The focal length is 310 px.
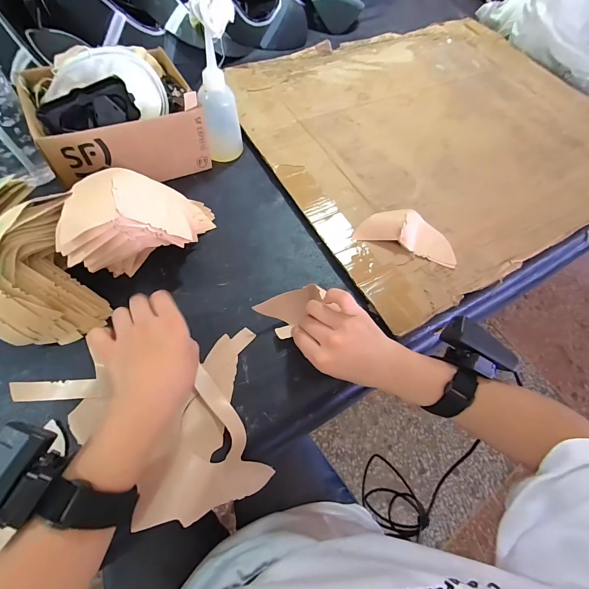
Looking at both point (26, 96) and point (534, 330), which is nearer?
point (26, 96)

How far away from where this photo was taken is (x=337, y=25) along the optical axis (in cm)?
76.3

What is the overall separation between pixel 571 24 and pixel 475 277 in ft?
3.13

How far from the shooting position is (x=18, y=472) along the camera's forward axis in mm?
198

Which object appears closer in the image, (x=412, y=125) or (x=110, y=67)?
(x=110, y=67)

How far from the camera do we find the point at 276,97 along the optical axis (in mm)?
588

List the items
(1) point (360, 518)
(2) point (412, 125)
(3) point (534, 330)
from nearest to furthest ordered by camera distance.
(1) point (360, 518) → (2) point (412, 125) → (3) point (534, 330)

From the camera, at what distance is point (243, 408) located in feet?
1.08

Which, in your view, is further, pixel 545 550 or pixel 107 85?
pixel 107 85

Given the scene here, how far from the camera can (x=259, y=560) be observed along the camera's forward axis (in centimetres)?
33.8

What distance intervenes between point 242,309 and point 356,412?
2.795 feet

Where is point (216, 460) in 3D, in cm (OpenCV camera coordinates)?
(-7.9, 17.0, 30.8)

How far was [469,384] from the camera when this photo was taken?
0.30 meters

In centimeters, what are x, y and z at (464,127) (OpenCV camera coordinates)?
(33.1, -32.3, 60.3)

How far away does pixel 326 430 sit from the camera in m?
1.04

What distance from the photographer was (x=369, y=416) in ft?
3.55

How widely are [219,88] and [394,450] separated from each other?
1122mm

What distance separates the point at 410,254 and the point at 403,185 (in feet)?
0.44

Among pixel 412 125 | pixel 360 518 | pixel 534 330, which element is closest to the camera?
pixel 360 518

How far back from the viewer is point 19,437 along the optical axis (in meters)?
0.20

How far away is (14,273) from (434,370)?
0.43 metres

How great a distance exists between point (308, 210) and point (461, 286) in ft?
0.79

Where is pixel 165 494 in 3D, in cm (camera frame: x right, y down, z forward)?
(-11.9, 18.5, 27.8)
